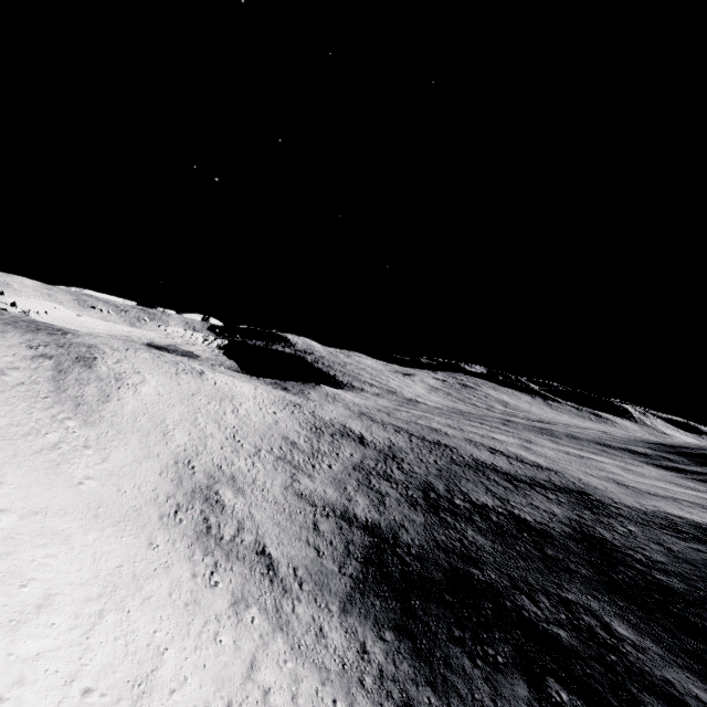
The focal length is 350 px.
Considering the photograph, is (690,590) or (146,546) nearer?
(146,546)

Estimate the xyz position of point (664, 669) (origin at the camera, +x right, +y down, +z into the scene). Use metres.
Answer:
(25.48, 25.94, 28.97)

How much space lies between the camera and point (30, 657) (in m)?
16.4

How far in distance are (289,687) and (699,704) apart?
1192 inches

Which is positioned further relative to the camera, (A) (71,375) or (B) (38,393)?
(A) (71,375)

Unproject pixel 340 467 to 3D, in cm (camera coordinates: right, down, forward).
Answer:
(-210, 1890, 5844)

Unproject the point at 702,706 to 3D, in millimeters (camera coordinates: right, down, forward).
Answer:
(25665, 25991, 26031)

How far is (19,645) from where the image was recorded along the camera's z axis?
16609 millimetres

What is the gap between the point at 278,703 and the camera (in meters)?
21.3

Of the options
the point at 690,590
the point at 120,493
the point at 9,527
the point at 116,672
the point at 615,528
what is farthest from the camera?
the point at 615,528

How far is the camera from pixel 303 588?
3328cm

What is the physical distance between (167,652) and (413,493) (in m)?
40.2

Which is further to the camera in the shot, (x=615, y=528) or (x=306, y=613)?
(x=615, y=528)

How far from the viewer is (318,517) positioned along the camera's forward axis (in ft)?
144

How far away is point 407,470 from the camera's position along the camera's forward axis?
210ft

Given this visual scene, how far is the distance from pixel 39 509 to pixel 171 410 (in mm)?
25691

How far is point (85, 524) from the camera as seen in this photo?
92.0 ft

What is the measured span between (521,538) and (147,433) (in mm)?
50517

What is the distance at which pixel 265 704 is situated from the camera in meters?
20.8

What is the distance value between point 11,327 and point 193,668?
57.7 metres

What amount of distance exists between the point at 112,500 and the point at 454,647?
32453mm

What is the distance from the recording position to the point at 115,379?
5028cm

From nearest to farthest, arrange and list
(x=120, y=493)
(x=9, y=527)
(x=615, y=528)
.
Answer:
(x=9, y=527)
(x=120, y=493)
(x=615, y=528)
